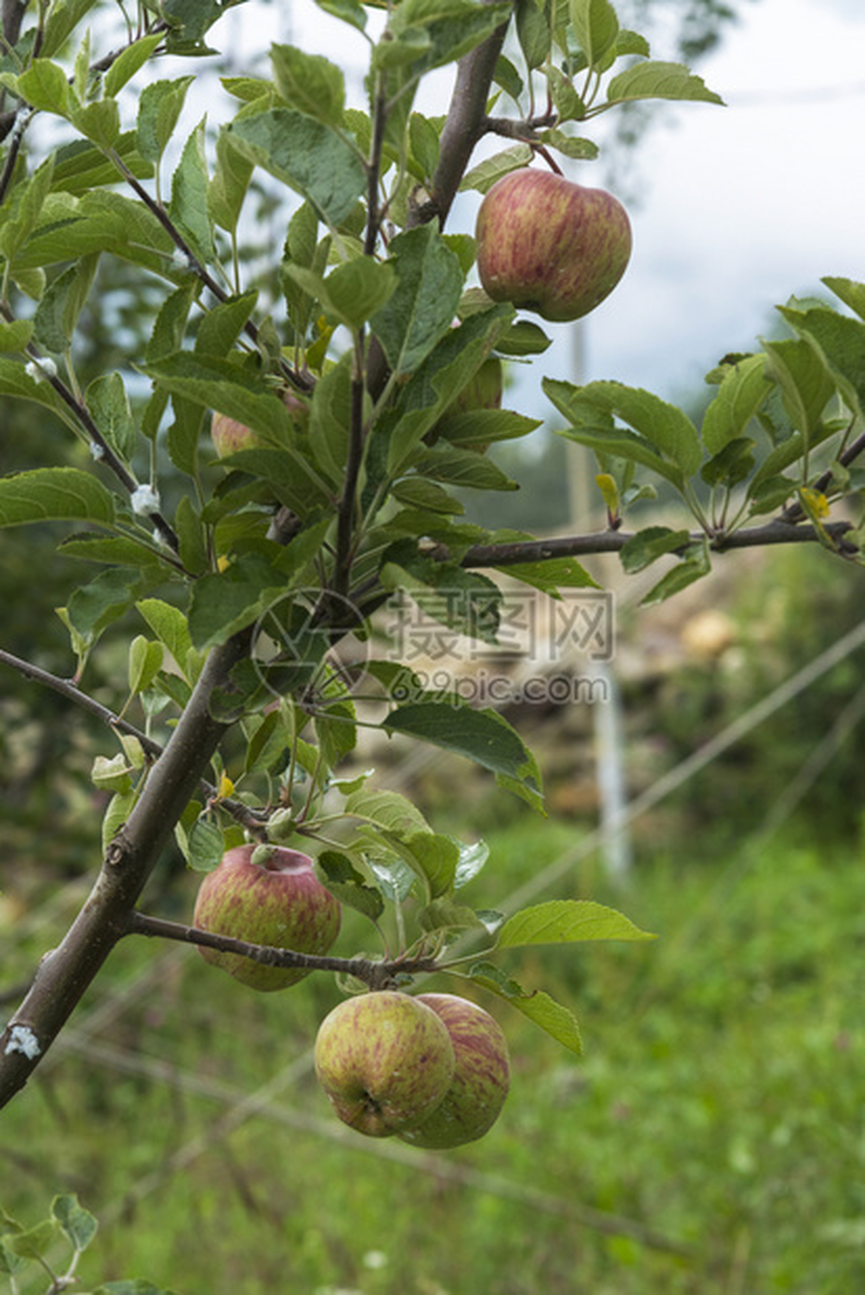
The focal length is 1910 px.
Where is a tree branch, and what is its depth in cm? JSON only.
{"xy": [621, 539], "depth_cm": 91.6}
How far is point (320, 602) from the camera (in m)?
0.894
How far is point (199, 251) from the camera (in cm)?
91.2
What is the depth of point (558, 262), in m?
0.943
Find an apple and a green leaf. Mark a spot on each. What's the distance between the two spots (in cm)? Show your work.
Apple: at (550, 245), depth: about 93.6 cm
Green leaf: at (437, 385), depth: about 82.9 cm
Offset in the image plane: about 10.0 cm
Depth offset = 93.6 - 82.9 = 10.7 cm
Total distance = sqrt(offset in the image plane^2 + depth offset^2) = sqrt(10.0^2 + 10.7^2) = 14.6 cm
